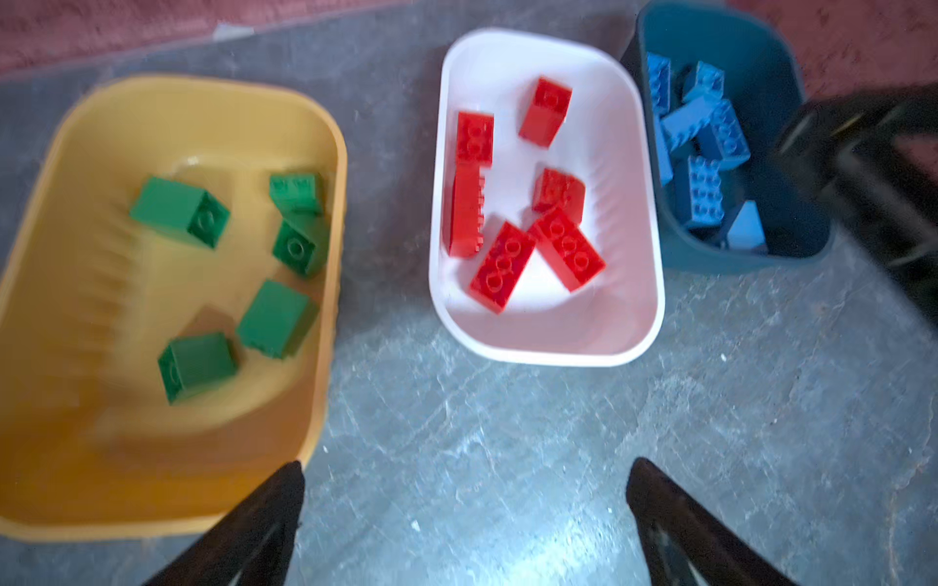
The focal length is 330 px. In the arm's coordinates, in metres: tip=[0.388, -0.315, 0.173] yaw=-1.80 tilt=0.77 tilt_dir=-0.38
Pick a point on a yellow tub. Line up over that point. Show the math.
Yellow tub: at (325, 152)
Where the gripper would land: (431, 431)
Gap right in the image ≈ -0.086 m
Gap up in the image ≈ 0.188 m
Image right, in the arm's axes = (cos(yaw), sin(yaw)) = (cos(-1.80), sin(-1.80)) = (-0.227, -0.974)
Image up, in the arm's axes = (-sin(yaw), cos(yaw)) = (0.974, -0.227)
Move = gap right × image right + gap up × image up = -0.086 × (-0.227, -0.974) + 0.188 × (0.974, -0.227) = (0.203, 0.041) m
Target = tip + move = (0.388, -0.315) + (0.203, 0.041) = (0.591, -0.274) m
Distance to move = √(0.203² + 0.041²) = 0.207 m
Lined up to begin with (within 0.02 m)? 0.207 ≥ 0.02, so no
